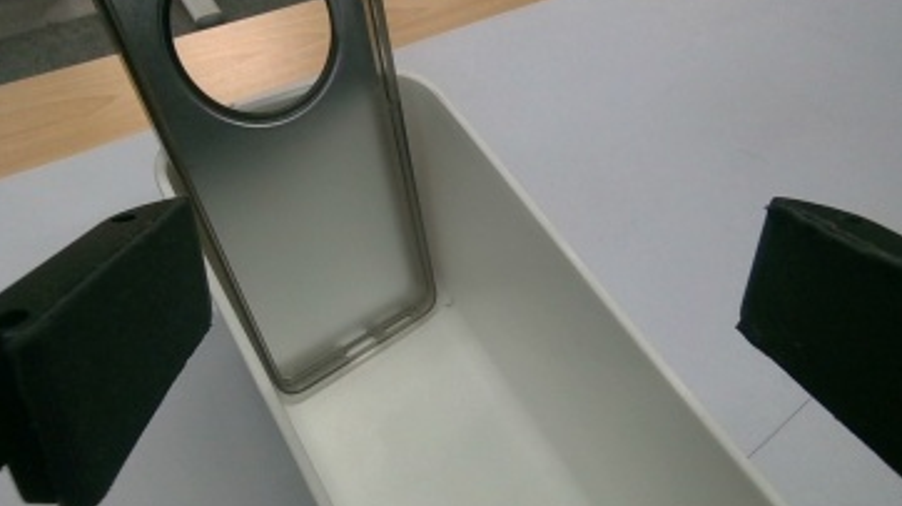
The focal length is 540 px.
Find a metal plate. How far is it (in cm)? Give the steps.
Pixel: (297, 213)
Edges: (180, 183), (396, 86)
Span in pixels = sqrt((396 - 180)^2 + (183 - 86)^2) = 237 px
True span: about 7.9 cm
Depth = focal length * true span / span in pixels = 540 * 7.9 / 237 = 18.0 cm
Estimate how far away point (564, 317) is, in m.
0.174
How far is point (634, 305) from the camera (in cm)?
26.5
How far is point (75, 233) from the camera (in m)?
0.252
